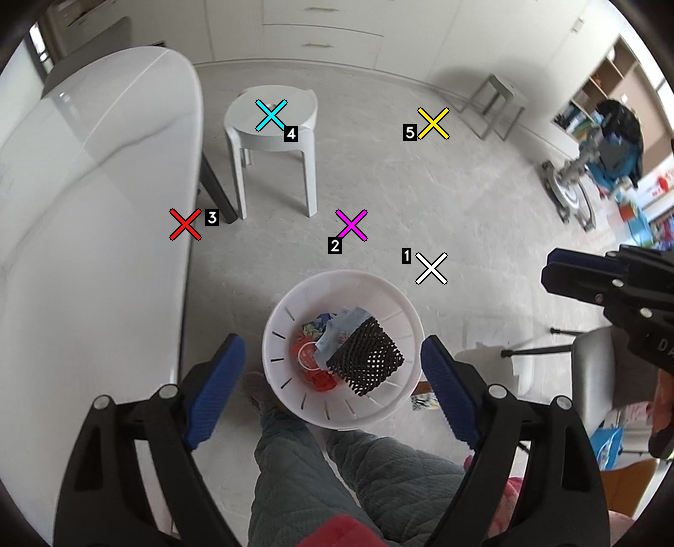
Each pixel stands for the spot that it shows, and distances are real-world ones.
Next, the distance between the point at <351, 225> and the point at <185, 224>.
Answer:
0.888 meters
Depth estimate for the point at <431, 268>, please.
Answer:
1.021 meters
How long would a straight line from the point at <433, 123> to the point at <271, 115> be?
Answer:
1.159 meters
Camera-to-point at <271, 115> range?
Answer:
0.632 meters
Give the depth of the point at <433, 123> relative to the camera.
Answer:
1.323 meters
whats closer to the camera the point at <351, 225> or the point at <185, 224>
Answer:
the point at <185, 224>
